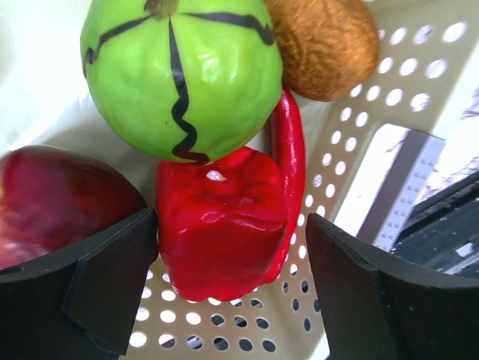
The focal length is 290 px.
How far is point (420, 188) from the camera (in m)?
0.129
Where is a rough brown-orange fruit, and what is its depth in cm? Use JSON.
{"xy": [328, 39], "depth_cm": 13.3}
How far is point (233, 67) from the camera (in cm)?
9.4
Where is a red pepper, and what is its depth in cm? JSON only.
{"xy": [221, 209], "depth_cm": 13.3}
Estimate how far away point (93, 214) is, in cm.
12.3
